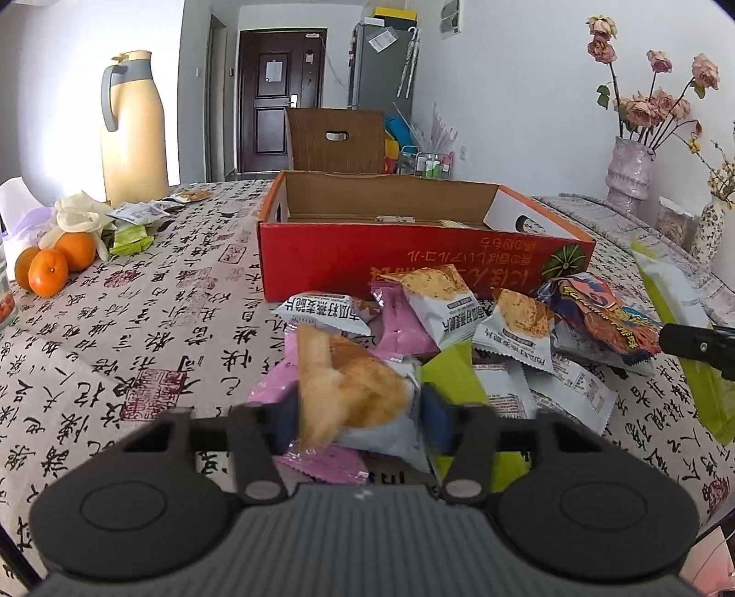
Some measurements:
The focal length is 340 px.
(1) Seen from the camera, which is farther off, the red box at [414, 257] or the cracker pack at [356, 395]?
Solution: the red box
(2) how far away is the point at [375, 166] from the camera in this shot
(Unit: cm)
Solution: 127.2 centimetres
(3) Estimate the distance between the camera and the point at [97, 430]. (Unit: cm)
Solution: 15.1 centimetres
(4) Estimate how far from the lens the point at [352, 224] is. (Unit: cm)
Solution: 25.4 centimetres
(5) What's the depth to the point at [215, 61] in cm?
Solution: 293.0 centimetres
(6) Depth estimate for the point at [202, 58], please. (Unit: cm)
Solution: 238.2 centimetres
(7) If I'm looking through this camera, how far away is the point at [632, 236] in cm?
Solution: 60.6 centimetres
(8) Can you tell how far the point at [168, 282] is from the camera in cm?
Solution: 30.2 centimetres
